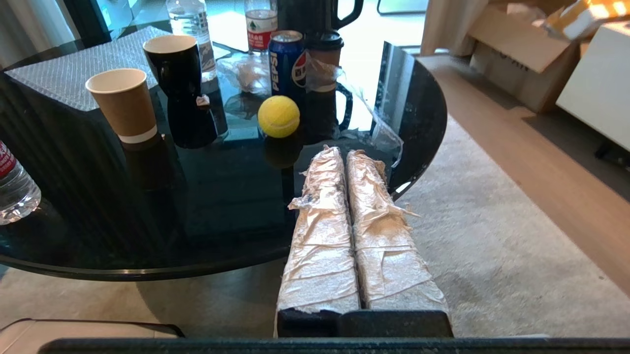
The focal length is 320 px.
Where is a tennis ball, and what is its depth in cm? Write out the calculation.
Position in the image: (278, 111)
Opposite edges: (278, 95), (278, 137)
Apparent size = 137 − 95 = 42 px
Actual size ≈ 6.5 cm
Distance = focal length × actual size ÷ apparent size = 320 × 6.5 ÷ 42 = 49.5 cm
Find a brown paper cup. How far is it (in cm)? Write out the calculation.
Position in the image: (116, 86)
Opposite edges: (113, 70), (128, 143)
Apparent size = √((128 − 113)² + (143 − 70)²) = 75 px
Actual size ≈ 11.3 cm
Distance = focal length × actual size ÷ apparent size = 320 × 11.3 ÷ 75 = 48.2 cm
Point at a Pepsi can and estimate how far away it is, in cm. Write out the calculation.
Position in the image: (287, 54)
Opposite edges: (270, 68), (305, 66)
Apparent size = √((305 − 270)² + (68 − 66)²) = 35 px
Actual size ≈ 6.2 cm
Distance = focal length × actual size ÷ apparent size = 320 × 6.2 ÷ 35 = 56.7 cm
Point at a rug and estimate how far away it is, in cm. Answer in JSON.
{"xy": [523, 285], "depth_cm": 80.9}
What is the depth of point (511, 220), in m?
0.97
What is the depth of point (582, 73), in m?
1.19
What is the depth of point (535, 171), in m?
1.15
